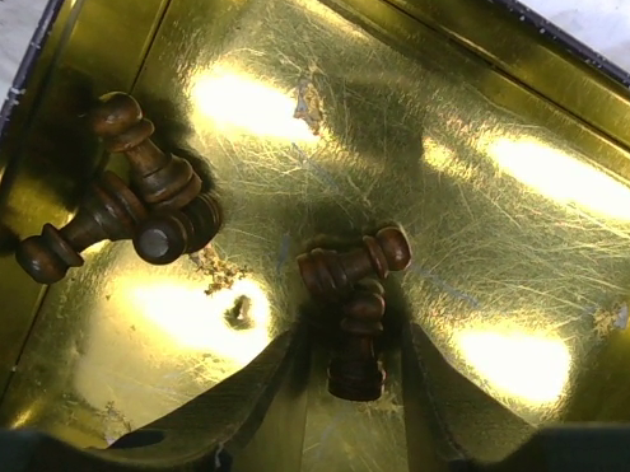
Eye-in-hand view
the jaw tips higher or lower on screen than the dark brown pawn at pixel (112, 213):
Lower
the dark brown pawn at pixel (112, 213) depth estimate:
121 millimetres
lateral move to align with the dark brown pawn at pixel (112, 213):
Left: 52 millimetres
